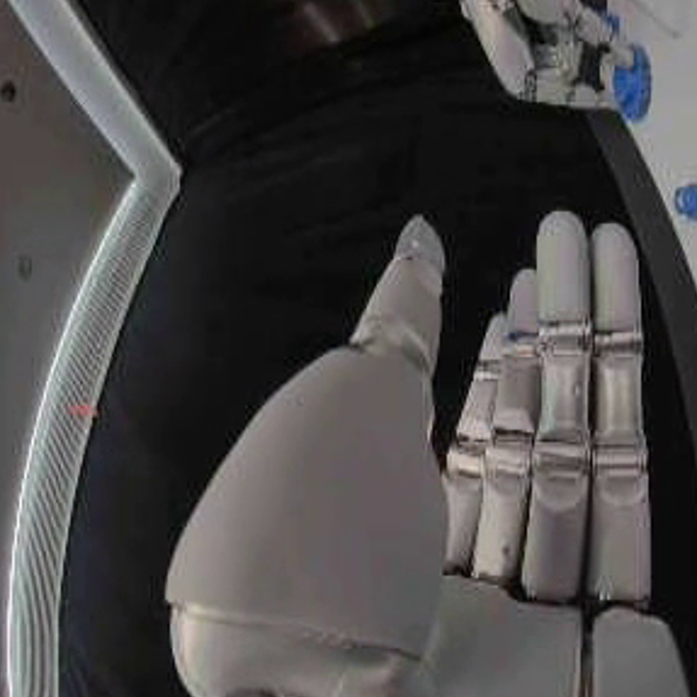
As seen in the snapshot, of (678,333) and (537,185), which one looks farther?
(537,185)

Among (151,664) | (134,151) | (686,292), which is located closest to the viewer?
(686,292)

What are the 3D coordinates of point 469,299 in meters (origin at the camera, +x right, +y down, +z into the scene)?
(0.273, -0.092, 0.719)

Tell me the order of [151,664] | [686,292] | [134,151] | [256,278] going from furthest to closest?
[134,151] > [256,278] > [151,664] > [686,292]

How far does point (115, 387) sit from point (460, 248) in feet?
4.30

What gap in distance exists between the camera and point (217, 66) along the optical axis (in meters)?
1.40

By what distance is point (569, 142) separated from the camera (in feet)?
2.65

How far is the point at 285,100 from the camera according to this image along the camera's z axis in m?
1.52

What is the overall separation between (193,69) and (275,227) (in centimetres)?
100.2

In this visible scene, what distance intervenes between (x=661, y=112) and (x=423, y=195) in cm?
78.0

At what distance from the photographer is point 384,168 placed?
1047 millimetres

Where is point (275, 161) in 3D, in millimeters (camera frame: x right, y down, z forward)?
(-328, -643, 1360)

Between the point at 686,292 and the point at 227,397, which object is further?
the point at 227,397

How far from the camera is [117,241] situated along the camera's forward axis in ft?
4.46

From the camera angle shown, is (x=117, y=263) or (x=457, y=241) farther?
(x=117, y=263)

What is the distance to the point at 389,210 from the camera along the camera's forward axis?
0.95m

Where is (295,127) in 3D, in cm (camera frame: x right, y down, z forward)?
(-27.0, -82.2, 144.1)

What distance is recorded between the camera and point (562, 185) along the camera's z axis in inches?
29.68

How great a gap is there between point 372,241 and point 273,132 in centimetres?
95.5

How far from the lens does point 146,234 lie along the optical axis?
58.37 inches

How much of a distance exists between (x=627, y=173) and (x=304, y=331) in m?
0.76

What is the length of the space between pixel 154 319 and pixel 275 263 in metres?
0.59

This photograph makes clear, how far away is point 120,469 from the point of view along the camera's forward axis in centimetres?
97.3
